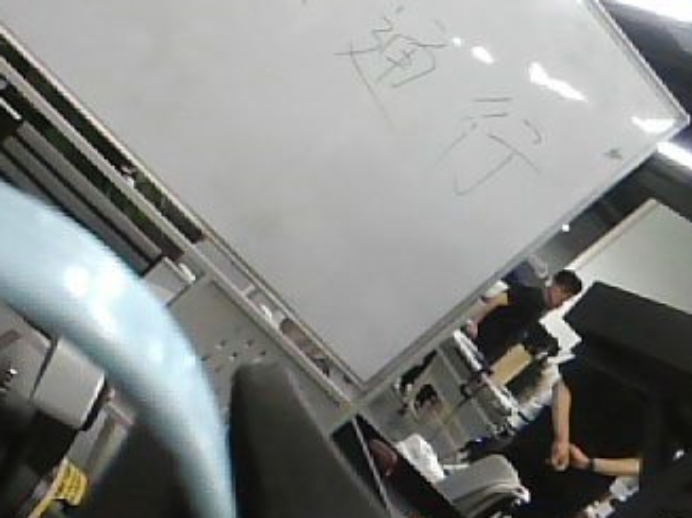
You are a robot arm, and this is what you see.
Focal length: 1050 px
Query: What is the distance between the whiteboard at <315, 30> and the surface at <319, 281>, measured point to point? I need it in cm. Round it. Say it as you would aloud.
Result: Fifty-three centimetres
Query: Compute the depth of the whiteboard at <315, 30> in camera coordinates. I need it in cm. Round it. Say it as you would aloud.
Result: Two hundred centimetres
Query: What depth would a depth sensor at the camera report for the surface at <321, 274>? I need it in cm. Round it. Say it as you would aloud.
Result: Two hundred twenty-one centimetres
